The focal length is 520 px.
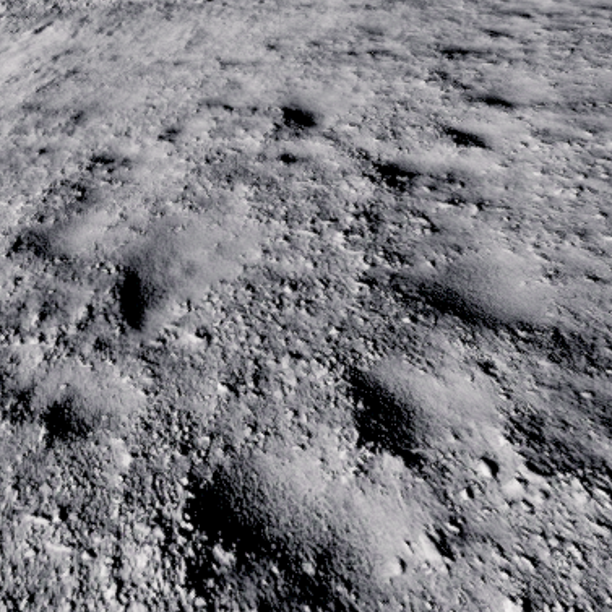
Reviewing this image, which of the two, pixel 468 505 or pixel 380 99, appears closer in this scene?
pixel 468 505

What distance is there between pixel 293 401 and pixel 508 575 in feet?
4.52

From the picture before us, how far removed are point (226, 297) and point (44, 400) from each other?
1.53 metres

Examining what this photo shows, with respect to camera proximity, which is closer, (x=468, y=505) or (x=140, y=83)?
(x=468, y=505)

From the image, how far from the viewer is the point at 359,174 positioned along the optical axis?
18.7 ft

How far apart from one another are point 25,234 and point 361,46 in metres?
6.99

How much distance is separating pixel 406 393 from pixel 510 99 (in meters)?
5.06

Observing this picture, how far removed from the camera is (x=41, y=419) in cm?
332

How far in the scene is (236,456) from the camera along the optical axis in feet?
9.85

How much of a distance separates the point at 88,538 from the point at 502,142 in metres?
5.48

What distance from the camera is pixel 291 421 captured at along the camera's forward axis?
3.17 meters

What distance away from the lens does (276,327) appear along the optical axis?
3840 millimetres

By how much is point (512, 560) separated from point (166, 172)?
5.42m

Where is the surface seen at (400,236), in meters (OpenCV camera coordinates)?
(0.80, -0.63, 4.65)

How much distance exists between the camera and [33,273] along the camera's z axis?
4.75 m

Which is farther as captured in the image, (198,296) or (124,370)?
(198,296)

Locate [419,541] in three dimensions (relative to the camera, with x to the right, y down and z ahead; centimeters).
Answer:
(50, 108, 259)

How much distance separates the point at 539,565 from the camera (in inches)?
97.8

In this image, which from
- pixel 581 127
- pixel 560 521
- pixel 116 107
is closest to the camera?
pixel 560 521

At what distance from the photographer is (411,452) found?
2961 mm

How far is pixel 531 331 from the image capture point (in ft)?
11.8

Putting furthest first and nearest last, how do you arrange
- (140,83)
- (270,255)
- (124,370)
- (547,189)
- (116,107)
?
(140,83) → (116,107) → (547,189) → (270,255) → (124,370)

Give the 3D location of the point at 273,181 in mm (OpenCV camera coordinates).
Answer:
(-389, -1431, 5789)
